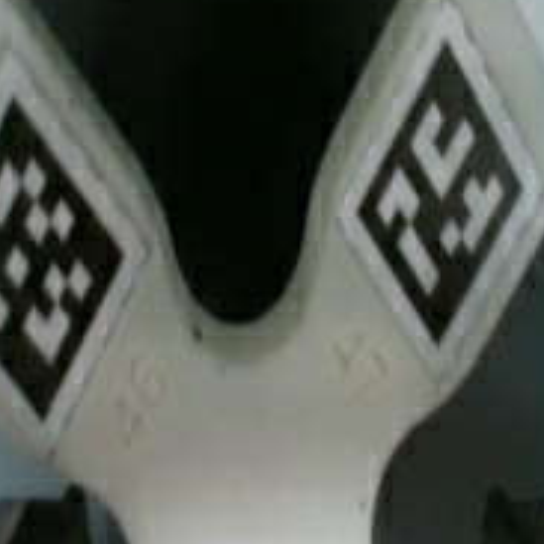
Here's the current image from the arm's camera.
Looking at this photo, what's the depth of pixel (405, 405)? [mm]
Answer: 78mm
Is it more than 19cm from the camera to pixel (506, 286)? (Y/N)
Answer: N
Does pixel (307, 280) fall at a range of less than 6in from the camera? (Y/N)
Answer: Y
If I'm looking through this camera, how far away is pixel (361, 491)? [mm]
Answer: 80mm
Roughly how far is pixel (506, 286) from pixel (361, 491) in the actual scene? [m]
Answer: 0.030m
